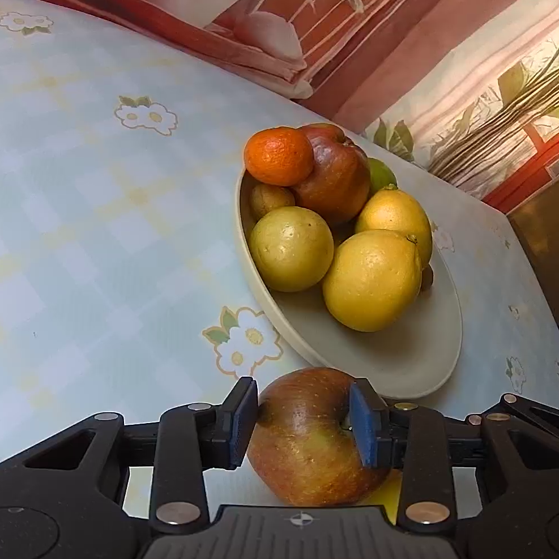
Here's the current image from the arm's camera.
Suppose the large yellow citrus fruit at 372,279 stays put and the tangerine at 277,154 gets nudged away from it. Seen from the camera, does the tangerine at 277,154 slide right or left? Left
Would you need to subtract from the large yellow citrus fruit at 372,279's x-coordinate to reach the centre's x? Yes
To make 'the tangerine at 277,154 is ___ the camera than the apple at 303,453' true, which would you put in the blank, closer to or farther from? Farther from
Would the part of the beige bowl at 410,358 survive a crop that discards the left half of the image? Yes
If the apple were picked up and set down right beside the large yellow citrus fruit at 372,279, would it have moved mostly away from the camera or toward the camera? Away from the camera
